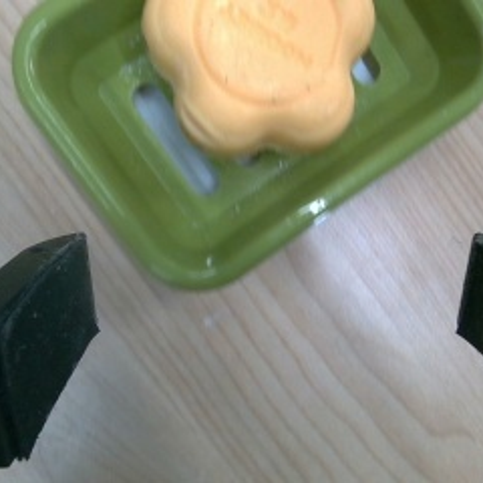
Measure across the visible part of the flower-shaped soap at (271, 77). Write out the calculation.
Actual size ≈ 4.7 cm
Endpoints: (166, 77), (349, 77)
Size in the image = 349 - 166 = 183 px
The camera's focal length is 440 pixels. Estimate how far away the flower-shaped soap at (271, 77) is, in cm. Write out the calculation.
Distance from the camera = focal length * actual size / size in the image = 440 * 4.7 / 183 = 11.3 cm
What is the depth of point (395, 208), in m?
0.167
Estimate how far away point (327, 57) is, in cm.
11.0
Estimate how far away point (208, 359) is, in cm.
16.3
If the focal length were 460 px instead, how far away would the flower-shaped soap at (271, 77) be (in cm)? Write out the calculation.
Distance from the camera = focal length * actual size / size in the image = 460 * 4.7 / 183 = 11.8 cm
